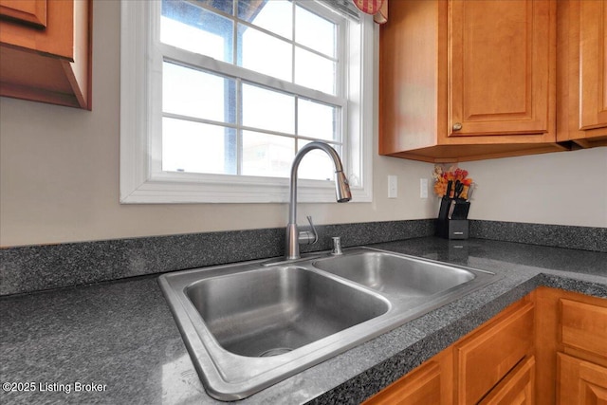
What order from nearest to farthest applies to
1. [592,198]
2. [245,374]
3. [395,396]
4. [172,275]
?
[245,374], [395,396], [172,275], [592,198]

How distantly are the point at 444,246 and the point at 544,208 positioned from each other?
59 centimetres

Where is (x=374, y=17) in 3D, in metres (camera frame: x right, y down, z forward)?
(0.35, -0.93, 1.33)

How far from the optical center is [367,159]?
1.35 meters

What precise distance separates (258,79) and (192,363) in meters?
1.06

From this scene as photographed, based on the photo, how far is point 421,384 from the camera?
1.56 ft

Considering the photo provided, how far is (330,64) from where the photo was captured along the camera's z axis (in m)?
1.41

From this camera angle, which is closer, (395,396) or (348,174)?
(395,396)

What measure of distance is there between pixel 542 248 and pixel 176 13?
187cm

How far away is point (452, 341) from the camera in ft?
1.65

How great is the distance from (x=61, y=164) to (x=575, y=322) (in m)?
1.52

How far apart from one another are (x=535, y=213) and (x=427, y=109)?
83 cm

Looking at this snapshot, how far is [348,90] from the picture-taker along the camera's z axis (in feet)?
4.61

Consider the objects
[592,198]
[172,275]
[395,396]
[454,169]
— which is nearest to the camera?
[395,396]

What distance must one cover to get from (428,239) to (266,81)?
1189mm

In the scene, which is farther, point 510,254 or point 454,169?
point 454,169

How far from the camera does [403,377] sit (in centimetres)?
45

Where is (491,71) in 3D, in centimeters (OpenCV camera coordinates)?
(81, -57, 115)

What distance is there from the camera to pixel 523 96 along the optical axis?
1.12 m

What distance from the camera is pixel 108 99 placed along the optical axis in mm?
767

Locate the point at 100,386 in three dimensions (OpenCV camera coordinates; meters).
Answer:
(-0.24, 0.22, 0.32)

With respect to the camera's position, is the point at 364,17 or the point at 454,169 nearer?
the point at 364,17

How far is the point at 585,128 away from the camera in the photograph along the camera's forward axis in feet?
3.38
